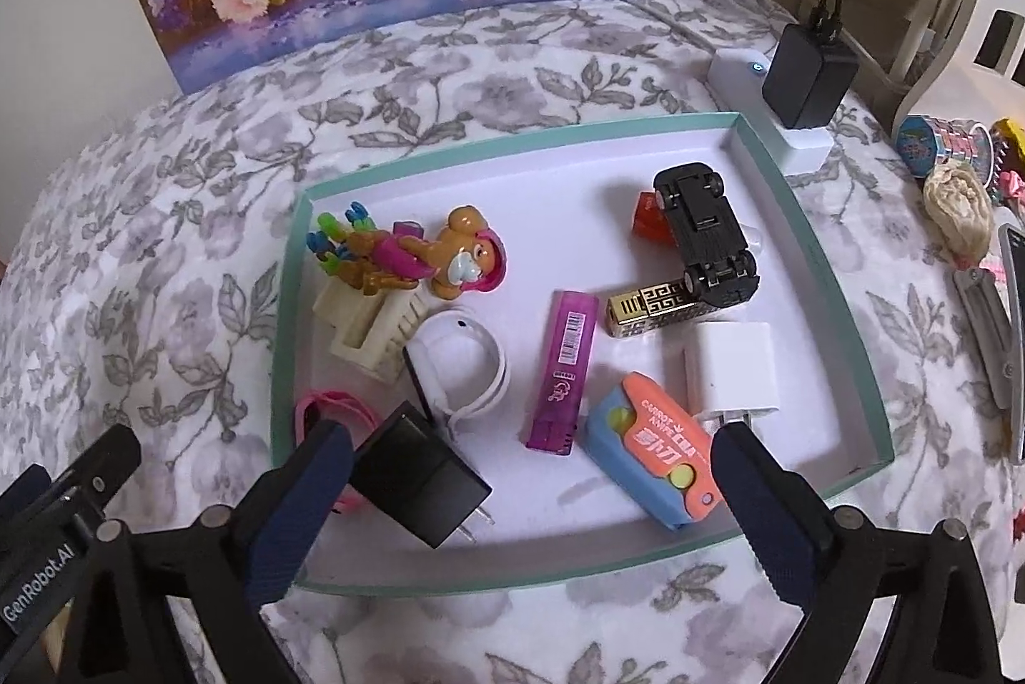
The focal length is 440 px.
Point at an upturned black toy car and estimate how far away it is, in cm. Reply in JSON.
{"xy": [709, 235], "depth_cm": 19.4}
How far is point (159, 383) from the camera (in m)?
0.23
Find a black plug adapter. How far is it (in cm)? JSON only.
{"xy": [419, 478], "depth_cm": 15.8}
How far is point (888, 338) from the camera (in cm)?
20.0
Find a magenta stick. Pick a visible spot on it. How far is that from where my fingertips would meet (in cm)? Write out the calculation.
Where the fingertips would meet: pixel (531, 416), depth: about 12.9 cm
Magenta stick: pixel (562, 371), depth: about 20.0 cm
Forward = object depth - fingertip depth = 20.0 - 12.9 = 7.1 cm
Right of the fingertips: about 1.5 cm
Down from the fingertips: about -0.1 cm
Straight-line distance = sqrt(forward^2 + right^2 + down^2) = sqrt(7.1^2 + 1.5^2 + (-0.1)^2) = 7.3 cm
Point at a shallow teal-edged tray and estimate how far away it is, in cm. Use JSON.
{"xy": [800, 298], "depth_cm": 21.6}
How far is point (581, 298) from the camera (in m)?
0.22
